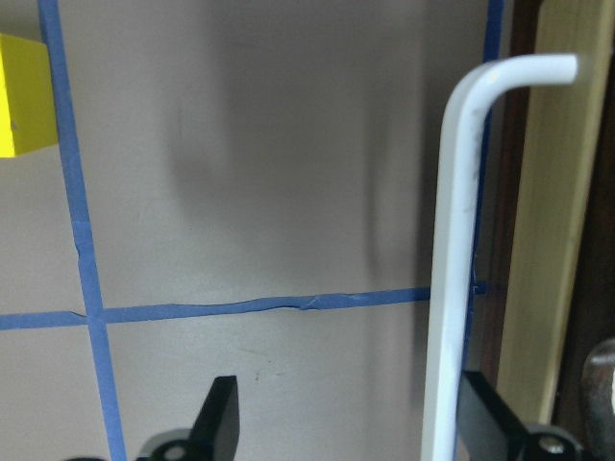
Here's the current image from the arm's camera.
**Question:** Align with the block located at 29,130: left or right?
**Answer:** left

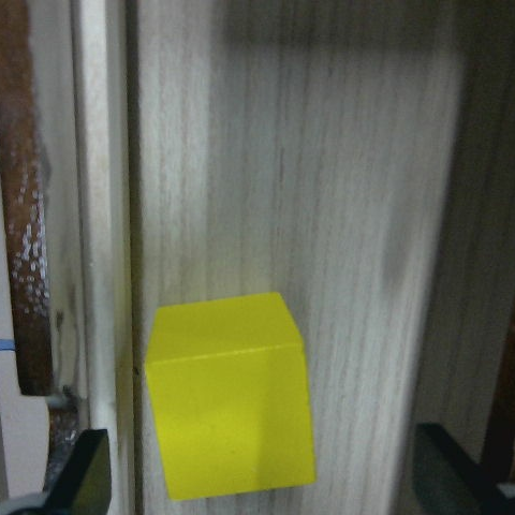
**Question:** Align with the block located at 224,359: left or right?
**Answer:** left

